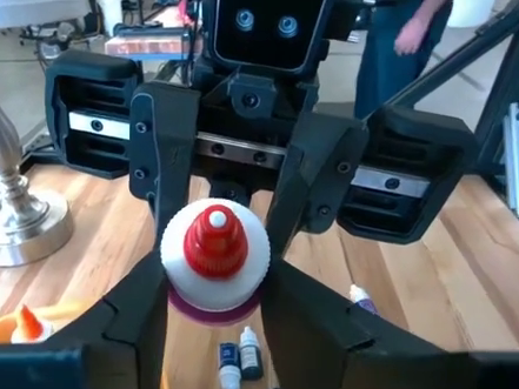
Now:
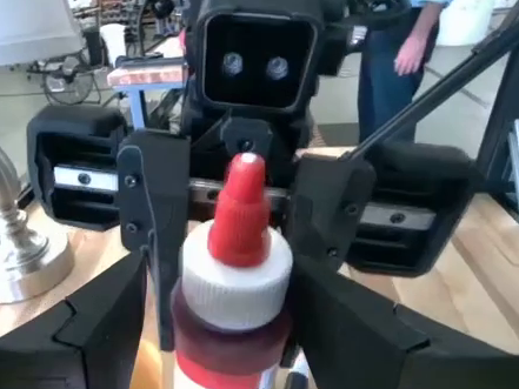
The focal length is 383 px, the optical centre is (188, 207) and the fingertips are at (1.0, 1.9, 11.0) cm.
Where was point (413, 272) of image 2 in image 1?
[404, 239]
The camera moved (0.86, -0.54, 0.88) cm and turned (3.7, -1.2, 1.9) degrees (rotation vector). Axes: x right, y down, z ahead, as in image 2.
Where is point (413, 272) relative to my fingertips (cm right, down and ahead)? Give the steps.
Match in image 1: (404, 239)
Lens distortion: small
Corrected for the turn = (404, 239) rotated by (-3.7, 1.2, -1.9) degrees = (418, 257)
Parallax in y = 257 - 272 = -15 px
Pixels from centre = 257 - 207 = 50 px
Depth = (focal length * move down - pixels from centre * move ahead) / parallax = (383 * (-0.54) - 50 * 0.88) / (-15) = (-206.82 - 44) / (-15) = -250.82 / (-15) = 16.7 cm
Right of the camera = (x - centre x) * depth / focal length = (413 - 188) * 16.7 / 383 = 9.8 cm
Down from the camera = (y - centre y) * depth / focal length = (272 - 207) * 16.7 / 383 = 2.8 cm
Offset = (right, down, depth) - fingertips = (9.8, 2.8, 16.7) - (1.0, 1.9, 11.0) = (8.8, 0.9, 5.7) cm
Between the fingers? no
